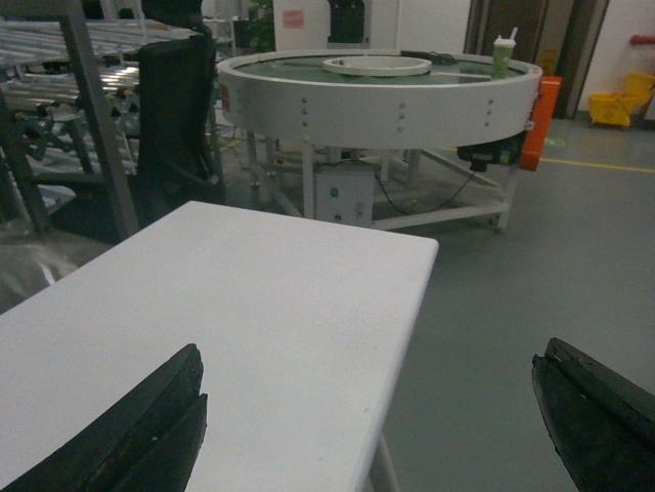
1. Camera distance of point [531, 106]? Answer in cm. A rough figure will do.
roughly 195 centimeters
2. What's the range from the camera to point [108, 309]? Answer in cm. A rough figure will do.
roughly 53 centimeters
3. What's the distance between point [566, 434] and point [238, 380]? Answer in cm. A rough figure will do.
roughly 38 centimeters
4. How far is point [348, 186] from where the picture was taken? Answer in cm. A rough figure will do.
roughly 184 centimeters
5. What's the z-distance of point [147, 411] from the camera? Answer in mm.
roughly 76 millimeters
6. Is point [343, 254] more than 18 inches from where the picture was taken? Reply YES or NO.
YES
